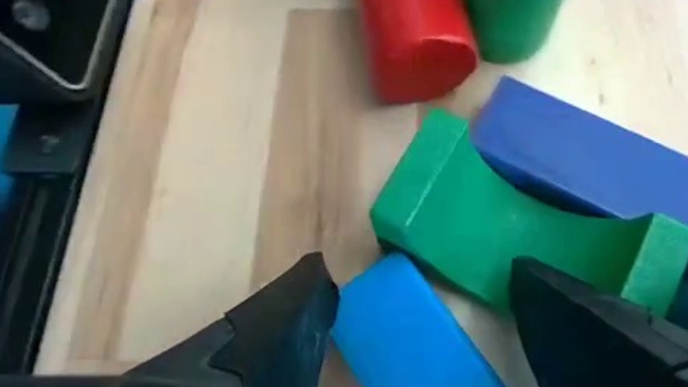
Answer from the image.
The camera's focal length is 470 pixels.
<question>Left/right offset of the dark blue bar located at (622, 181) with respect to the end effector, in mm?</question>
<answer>42 millimeters to the right</answer>
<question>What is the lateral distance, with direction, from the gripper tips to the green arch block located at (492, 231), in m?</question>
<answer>0.014 meters to the right</answer>
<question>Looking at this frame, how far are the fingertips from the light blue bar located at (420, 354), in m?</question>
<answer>Roughly 0.019 meters</answer>
